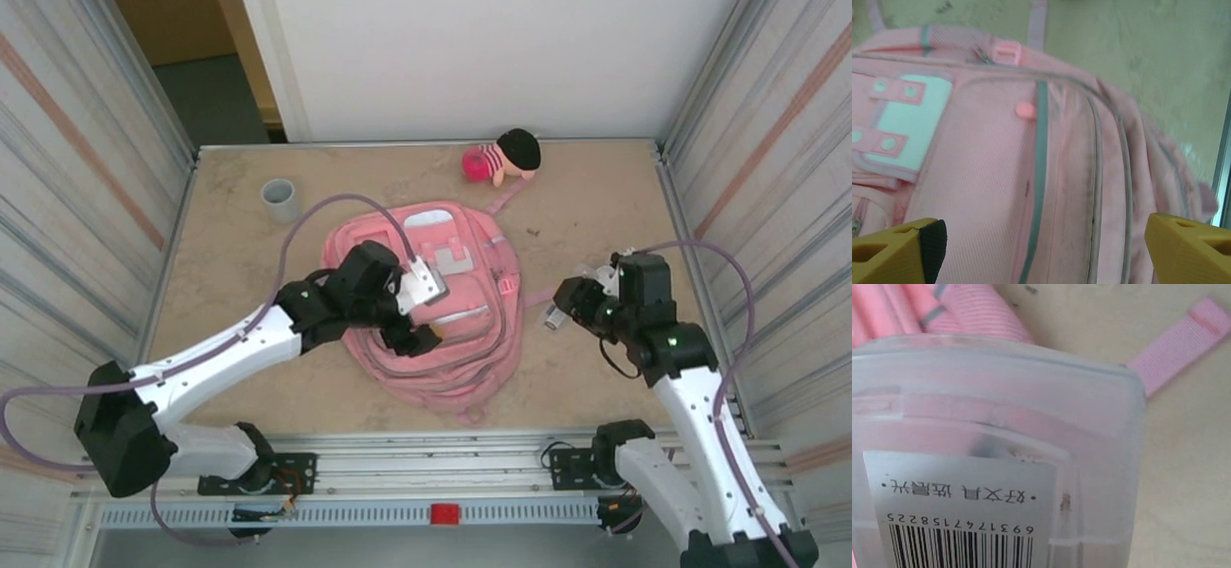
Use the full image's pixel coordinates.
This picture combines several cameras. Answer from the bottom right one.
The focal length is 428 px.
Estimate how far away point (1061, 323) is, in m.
0.297
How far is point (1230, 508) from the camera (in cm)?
22.4
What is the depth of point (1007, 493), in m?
0.060
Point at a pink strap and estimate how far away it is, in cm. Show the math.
Position in the image: (1180, 344)
Edges: (1167, 330), (1194, 362)
Size in the image = √((1194 − 1167)² + (362 − 330)²) = 42 px
True size ≈ 2.5 cm
Depth = focal length × true size / size in the image = 428 × 2.5 / 42 = 25.5 cm
